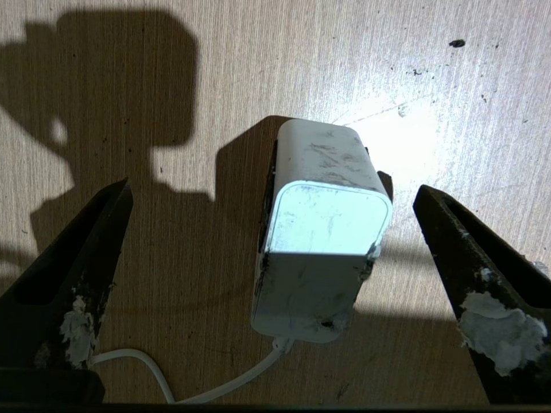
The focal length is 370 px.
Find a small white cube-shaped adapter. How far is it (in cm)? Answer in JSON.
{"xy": [327, 201], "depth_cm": 9.8}
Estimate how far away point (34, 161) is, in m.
0.156
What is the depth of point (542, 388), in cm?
7.2
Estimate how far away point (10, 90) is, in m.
0.149
